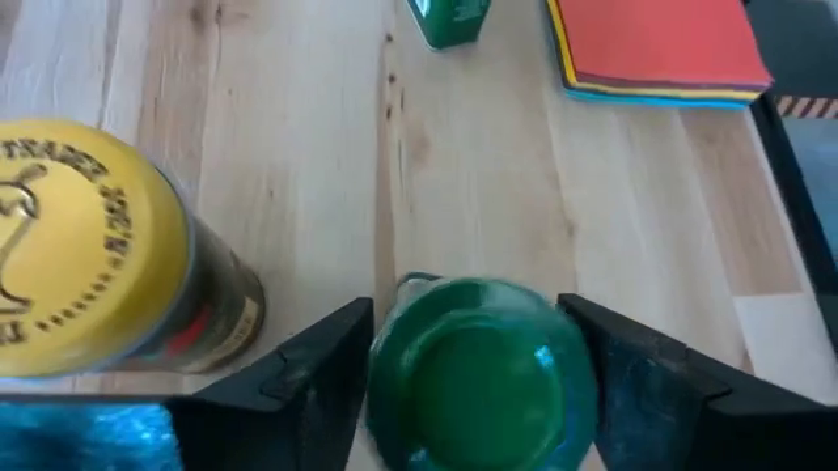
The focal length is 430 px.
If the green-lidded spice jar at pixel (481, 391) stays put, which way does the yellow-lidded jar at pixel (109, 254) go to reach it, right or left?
right

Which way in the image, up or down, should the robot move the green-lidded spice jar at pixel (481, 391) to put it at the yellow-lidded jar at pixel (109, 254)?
up

